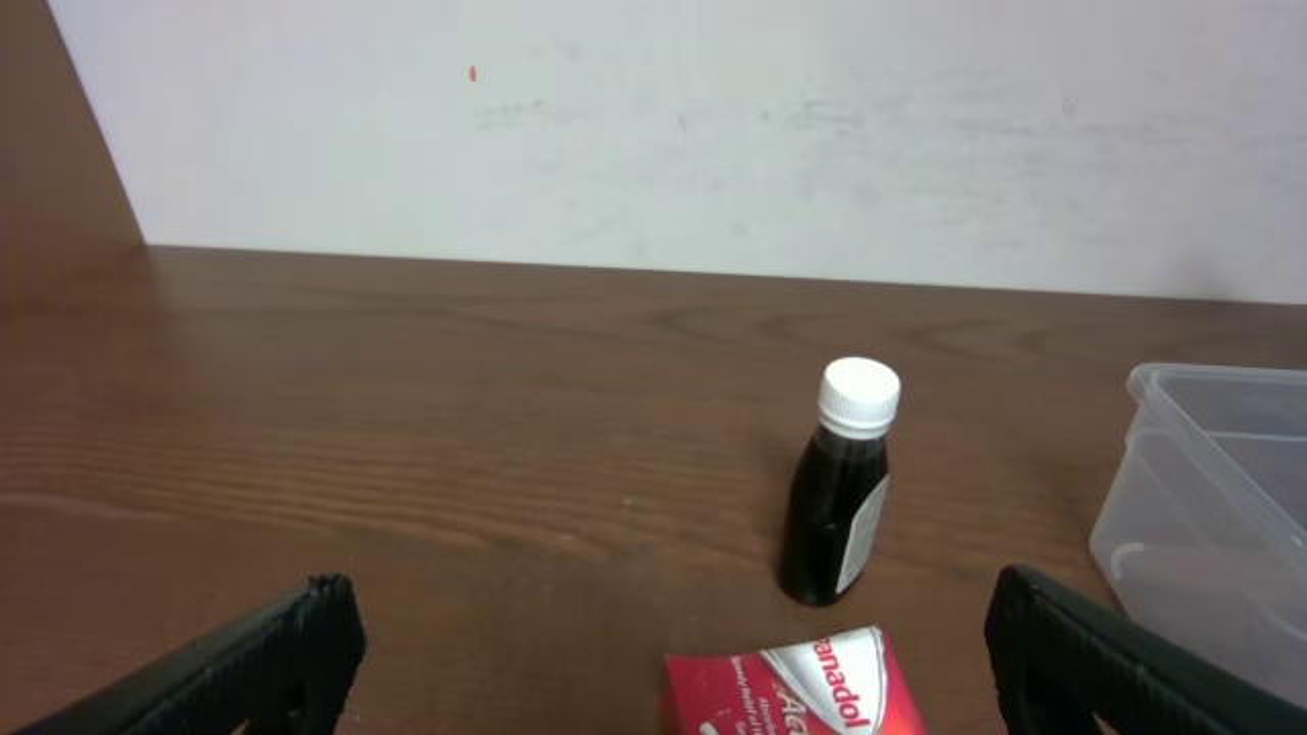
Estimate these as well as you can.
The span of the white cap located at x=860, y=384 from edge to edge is 0.03 m.
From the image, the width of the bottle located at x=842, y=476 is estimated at 0.04 m.
